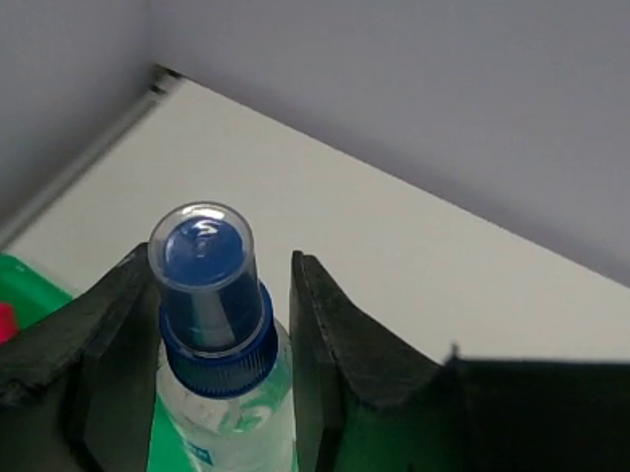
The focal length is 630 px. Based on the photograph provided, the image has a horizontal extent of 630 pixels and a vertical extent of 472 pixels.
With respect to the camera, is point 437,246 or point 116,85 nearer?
point 437,246

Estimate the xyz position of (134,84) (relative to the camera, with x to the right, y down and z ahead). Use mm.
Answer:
(-181, -152, 611)

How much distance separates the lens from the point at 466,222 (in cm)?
55.5

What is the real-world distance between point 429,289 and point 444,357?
0.185 ft

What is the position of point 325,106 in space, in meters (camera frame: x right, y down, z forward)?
(0.009, -0.116, 0.564)

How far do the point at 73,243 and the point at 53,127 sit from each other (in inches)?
4.60

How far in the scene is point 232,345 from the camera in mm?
115

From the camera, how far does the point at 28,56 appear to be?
0.45 meters

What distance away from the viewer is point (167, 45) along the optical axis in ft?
1.97

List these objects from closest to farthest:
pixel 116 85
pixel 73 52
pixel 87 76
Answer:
1. pixel 73 52
2. pixel 87 76
3. pixel 116 85

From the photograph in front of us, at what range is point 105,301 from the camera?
105mm

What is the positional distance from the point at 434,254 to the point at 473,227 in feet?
0.17

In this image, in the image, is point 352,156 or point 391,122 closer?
point 391,122

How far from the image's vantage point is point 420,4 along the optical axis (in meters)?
0.46

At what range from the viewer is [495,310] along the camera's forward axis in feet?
1.66

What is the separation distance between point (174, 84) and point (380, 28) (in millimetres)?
235

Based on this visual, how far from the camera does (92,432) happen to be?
8.5cm

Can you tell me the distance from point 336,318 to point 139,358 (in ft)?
0.13

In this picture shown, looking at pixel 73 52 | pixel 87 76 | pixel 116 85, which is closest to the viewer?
pixel 73 52

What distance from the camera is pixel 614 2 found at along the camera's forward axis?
1.308 ft

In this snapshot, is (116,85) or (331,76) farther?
(116,85)

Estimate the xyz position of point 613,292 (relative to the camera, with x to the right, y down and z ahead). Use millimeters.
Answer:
(239, 45, 535)

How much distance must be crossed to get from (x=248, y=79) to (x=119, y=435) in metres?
0.51
